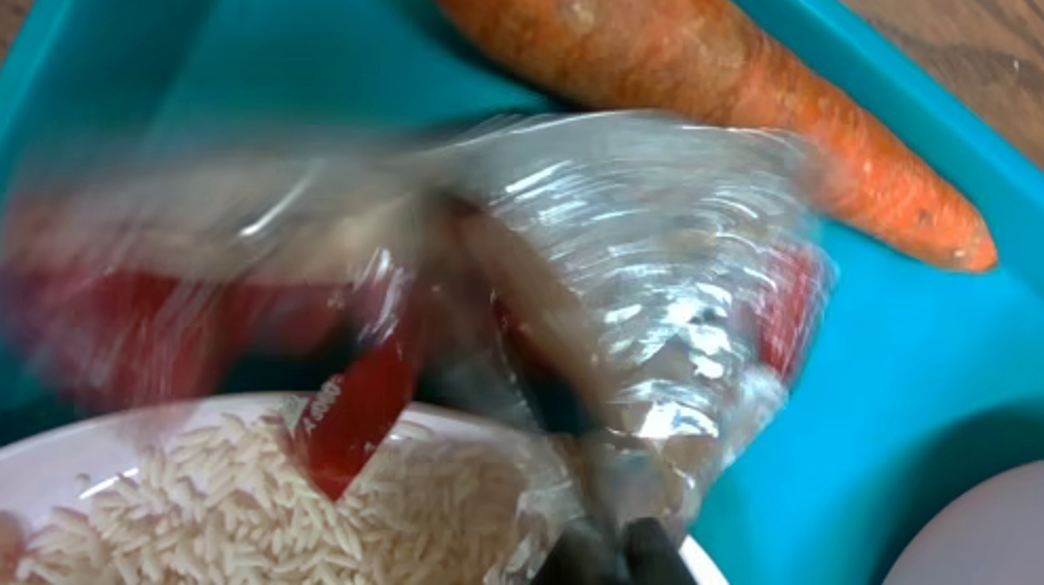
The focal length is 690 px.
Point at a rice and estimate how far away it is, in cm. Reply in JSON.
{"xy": [218, 577], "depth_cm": 11.9}
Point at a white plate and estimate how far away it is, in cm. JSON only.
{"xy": [39, 474], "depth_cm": 10.6}
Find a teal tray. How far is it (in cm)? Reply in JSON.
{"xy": [237, 20], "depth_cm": 11.0}
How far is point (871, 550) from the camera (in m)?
0.168
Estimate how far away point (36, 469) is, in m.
0.105
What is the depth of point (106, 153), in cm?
10.7
